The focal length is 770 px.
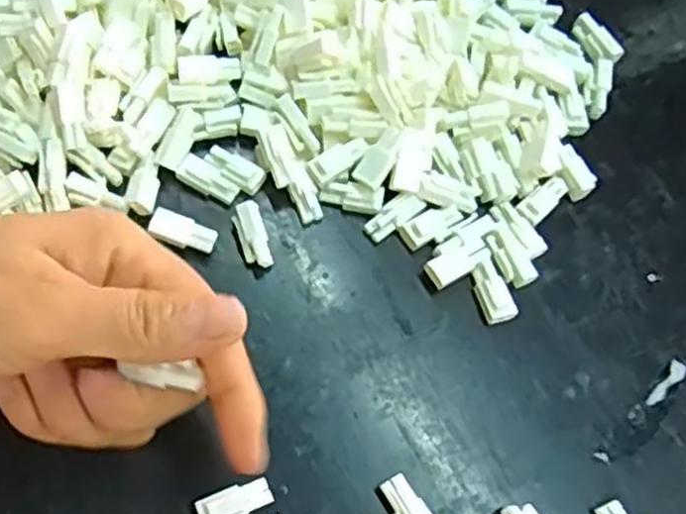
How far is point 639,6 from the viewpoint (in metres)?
0.375

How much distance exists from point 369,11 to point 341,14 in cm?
1.2

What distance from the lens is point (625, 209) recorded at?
329mm

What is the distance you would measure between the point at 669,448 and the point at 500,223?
0.327 ft

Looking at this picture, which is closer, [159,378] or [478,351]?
[159,378]

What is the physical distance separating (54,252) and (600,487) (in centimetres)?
20.3

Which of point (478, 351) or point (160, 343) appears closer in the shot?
point (160, 343)

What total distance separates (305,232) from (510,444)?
0.108 m

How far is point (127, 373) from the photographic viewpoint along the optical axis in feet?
0.725

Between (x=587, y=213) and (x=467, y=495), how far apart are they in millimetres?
125

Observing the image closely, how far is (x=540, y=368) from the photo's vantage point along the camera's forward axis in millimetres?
297

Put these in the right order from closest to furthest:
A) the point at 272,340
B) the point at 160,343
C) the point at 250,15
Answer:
the point at 160,343 → the point at 272,340 → the point at 250,15

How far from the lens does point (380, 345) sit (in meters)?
0.290

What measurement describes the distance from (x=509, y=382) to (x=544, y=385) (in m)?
0.013

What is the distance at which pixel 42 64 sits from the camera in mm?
285

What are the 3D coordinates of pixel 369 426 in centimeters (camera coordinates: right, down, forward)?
(0.9, 6.0, 27.9)

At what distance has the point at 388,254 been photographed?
1.005 feet

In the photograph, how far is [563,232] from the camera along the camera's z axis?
12.63 inches

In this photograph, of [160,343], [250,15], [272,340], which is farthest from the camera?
[250,15]

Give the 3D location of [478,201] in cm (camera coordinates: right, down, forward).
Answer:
(5.3, -2.2, 31.2)

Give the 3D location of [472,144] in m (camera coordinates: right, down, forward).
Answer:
(0.051, -0.045, 0.314)

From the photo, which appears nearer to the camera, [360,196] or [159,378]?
[159,378]

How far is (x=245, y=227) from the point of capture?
0.289 meters
